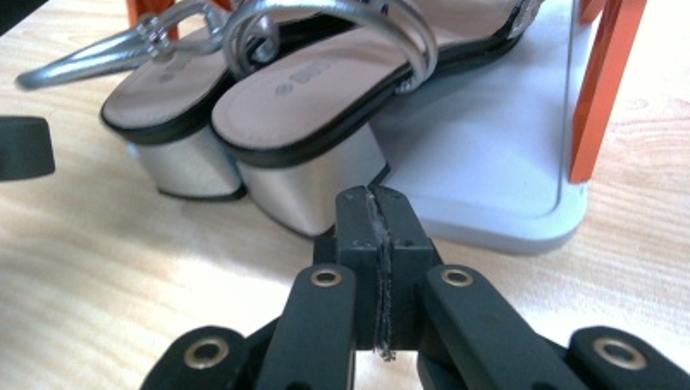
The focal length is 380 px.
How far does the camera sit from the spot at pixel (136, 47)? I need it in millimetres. 144 mm
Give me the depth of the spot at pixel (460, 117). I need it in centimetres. 18.5 cm
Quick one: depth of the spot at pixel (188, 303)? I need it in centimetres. 16.6 cm
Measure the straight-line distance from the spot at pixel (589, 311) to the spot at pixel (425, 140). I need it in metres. 0.096 m
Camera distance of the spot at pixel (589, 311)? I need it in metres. 0.134 m
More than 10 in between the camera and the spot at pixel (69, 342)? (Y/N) N
